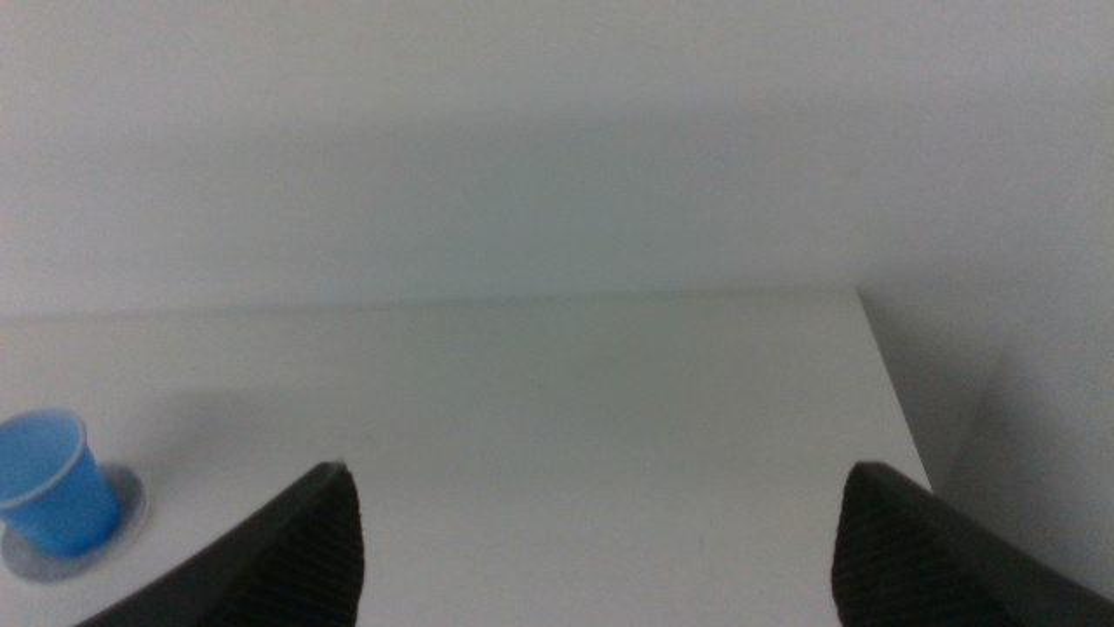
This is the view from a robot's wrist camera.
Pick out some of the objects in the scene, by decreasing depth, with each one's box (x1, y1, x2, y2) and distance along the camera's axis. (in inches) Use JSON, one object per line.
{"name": "gray saucer", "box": [0, 463, 148, 583], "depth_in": 20.5}
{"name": "blue plastic cup", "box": [0, 409, 120, 559], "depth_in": 18.6}

